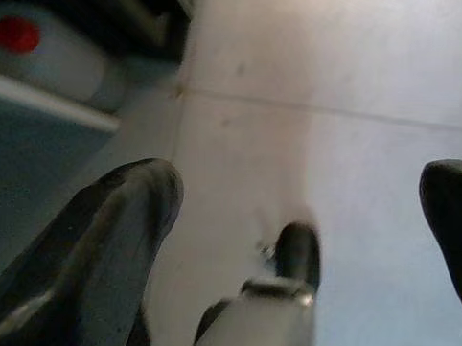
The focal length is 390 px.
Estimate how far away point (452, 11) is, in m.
0.654
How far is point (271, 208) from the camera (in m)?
0.649
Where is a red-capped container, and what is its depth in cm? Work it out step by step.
Location: (51, 53)
Endpoints: (32, 87), (57, 17)
Apparent size = √((57 - 32)² + (87 - 17)²) = 74 px
True size ≈ 9.7 cm
Distance = focal length · true size / apparent size = 390 · 9.7 / 74 = 51.1 cm
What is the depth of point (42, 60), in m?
0.496
